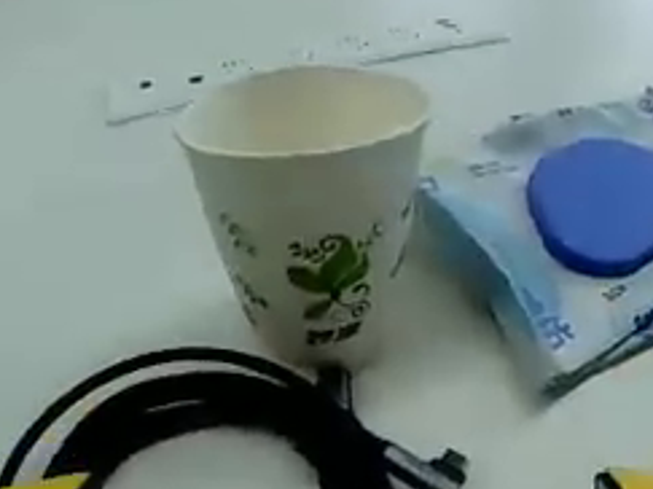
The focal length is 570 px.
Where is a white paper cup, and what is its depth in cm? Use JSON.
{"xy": [305, 157], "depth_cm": 13.0}
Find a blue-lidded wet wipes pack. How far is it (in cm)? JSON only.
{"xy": [565, 321], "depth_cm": 19.1}
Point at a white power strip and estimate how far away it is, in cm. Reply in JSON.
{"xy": [154, 92], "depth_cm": 33.5}
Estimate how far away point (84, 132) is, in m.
0.301
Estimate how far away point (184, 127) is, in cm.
15.1
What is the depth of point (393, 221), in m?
0.155
